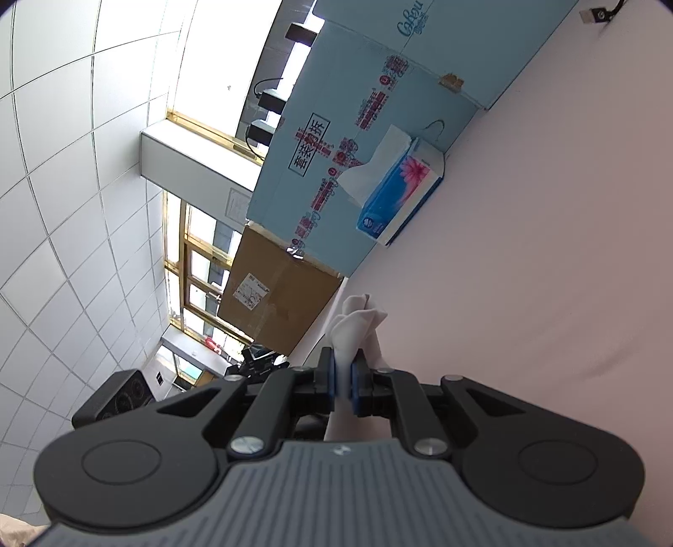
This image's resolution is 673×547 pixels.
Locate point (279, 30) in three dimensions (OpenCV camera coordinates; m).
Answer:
(-0.546, -2.274, 2.146)

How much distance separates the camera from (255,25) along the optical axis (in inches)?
80.17

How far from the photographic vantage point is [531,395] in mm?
96

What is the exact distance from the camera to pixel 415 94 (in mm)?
396

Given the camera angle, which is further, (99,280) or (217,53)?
(99,280)

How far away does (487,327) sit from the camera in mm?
151

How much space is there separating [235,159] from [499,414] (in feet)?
8.691

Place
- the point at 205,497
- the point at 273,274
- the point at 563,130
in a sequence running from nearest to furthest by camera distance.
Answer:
1. the point at 205,497
2. the point at 563,130
3. the point at 273,274

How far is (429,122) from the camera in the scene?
420mm

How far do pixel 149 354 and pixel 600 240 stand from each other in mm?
5459

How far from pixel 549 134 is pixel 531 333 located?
15.2cm

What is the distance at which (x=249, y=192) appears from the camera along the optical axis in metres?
2.193

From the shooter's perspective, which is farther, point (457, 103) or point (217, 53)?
point (217, 53)

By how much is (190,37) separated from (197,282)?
10.117ft

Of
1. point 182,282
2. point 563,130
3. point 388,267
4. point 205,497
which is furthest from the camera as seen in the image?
point 182,282

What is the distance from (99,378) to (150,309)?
4.155 feet

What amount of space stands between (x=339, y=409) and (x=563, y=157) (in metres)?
0.185

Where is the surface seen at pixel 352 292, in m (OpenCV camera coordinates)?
(0.024, 0.023, 0.559)

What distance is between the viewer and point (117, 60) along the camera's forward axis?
124.7 cm

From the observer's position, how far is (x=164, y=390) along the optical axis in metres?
4.541

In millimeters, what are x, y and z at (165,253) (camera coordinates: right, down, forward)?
(-2253, -342, 3609)

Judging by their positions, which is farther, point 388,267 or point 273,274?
point 273,274

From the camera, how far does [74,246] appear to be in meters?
1.840
